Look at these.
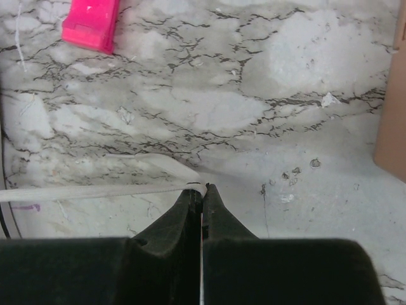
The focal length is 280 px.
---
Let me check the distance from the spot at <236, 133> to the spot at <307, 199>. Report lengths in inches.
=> ~2.4 inches.
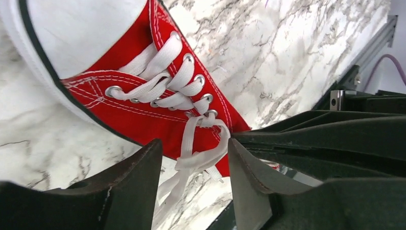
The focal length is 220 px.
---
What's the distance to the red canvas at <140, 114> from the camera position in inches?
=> ~6.2 inches.
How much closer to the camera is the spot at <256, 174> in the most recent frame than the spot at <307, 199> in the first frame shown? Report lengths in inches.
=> 3.3 inches.
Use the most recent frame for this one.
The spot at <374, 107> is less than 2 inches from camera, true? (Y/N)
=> N.
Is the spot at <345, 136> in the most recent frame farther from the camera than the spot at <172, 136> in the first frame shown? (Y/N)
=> N.
